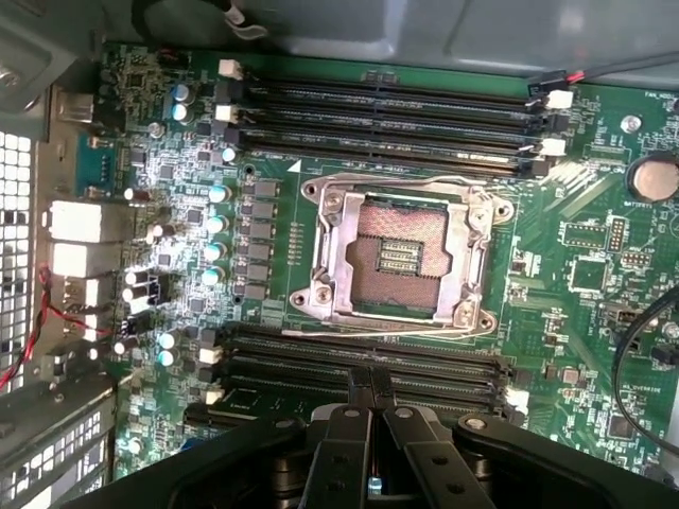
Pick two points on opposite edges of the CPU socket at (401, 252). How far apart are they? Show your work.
Real span ≈ 8.2 cm
Endpoints: (315, 243), (485, 262)
Span in pixels = √((485 - 315)² + (262 - 243)²) = 171 px
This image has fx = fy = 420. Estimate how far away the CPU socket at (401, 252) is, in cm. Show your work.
Distance = focal length × real span / span in pixels = 420 × 8.2 / 171 = 20.1 cm
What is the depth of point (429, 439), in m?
0.093
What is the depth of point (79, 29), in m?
0.161
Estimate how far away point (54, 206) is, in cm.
18.7
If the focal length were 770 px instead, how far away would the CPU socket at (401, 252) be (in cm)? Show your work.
Distance = focal length × real span / span in pixels = 770 × 8.2 / 171 = 36.9 cm
